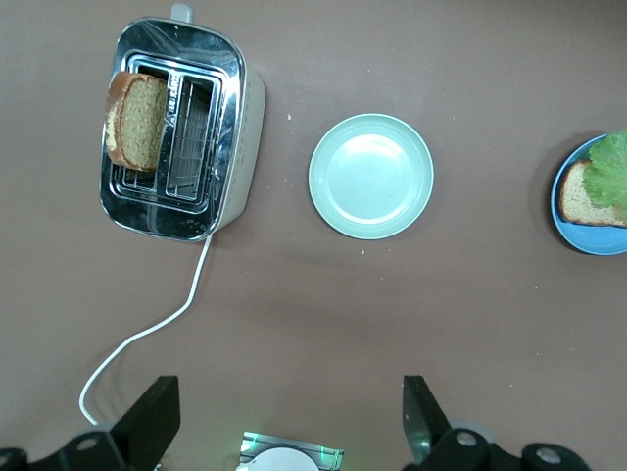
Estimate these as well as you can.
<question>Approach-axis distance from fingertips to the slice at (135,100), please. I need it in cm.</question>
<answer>25.6 centimeters</answer>
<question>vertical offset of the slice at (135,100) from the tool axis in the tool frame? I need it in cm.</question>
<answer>18.9 centimeters up</answer>
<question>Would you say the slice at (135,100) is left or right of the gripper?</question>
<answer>Left</answer>
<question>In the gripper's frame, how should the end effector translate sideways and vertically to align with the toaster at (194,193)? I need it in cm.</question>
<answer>14.0 centimeters left, 9.2 centimeters up</answer>
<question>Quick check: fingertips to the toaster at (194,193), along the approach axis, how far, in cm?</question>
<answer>31.1 centimeters</answer>
